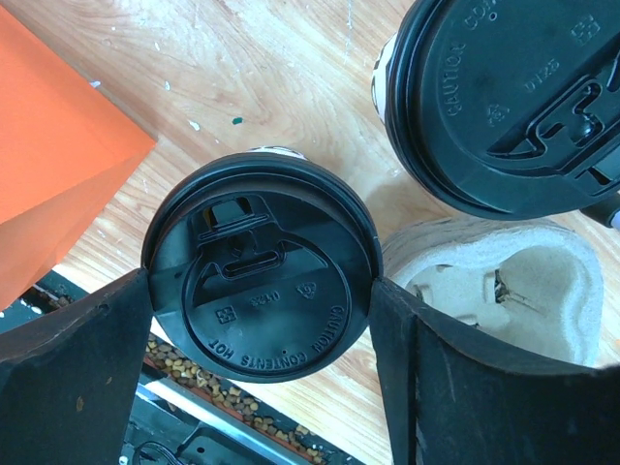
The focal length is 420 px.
1. How far the fingers are from the black lid @ (262, 252), in centimetres? Just the number.
1.6
